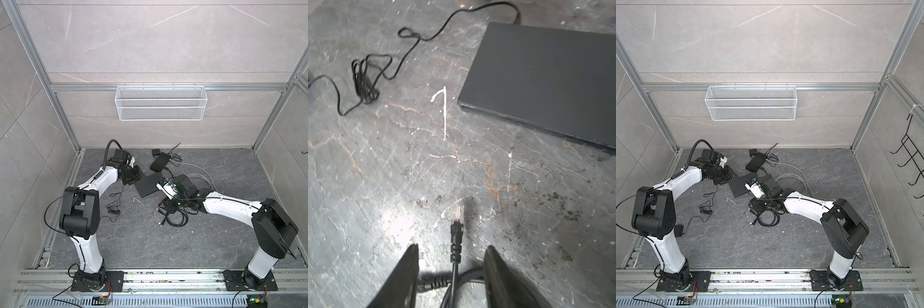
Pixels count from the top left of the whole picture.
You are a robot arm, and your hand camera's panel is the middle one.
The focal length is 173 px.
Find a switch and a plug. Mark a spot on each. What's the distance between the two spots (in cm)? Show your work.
Switch: pixel (559, 85), depth ≈ 16.6 cm
Plug: pixel (458, 213), depth ≈ 18.3 cm
Difference across the image ≈ 15.4 cm
Depth difference = 18.3 - 16.6 = 1.7 cm
Total distance = sqrt(difference across the image^2 + depth difference^2) = sqrt(15.4^2 + 1.7^2) = 15.5 cm
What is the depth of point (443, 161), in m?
0.202
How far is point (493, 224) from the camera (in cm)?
17.3
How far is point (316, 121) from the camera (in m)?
0.270
